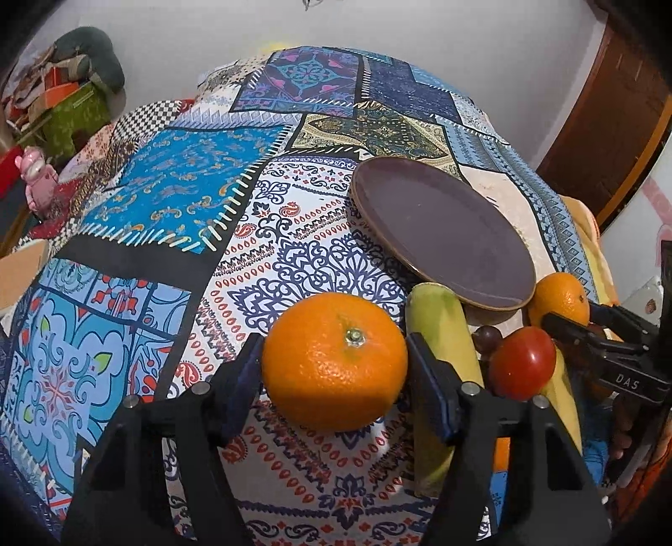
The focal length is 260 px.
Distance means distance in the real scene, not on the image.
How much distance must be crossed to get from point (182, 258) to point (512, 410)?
18.6cm

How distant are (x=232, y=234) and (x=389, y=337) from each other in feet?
0.423

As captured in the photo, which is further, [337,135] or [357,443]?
[337,135]

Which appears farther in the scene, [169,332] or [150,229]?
[150,229]

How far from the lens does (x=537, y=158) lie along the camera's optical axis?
5.213 feet

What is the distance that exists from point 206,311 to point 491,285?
0.206m

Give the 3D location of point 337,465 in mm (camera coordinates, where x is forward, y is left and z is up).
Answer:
(92, 0, -87)

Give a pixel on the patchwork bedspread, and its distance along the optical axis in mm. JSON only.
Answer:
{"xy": [177, 202], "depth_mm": 176}

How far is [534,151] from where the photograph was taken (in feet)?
5.197

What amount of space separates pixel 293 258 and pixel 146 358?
112 millimetres

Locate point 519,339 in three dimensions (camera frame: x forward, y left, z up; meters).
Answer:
(0.121, -0.107, -0.041)

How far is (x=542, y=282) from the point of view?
0.558 feet

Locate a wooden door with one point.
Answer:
(609, 126)

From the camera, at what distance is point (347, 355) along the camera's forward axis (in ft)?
0.296

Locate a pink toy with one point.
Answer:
[38,185]

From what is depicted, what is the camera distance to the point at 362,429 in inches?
4.19

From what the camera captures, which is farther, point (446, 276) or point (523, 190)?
point (523, 190)

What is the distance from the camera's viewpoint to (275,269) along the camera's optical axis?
0.162 metres

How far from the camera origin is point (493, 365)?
128mm

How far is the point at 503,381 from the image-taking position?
0.387ft
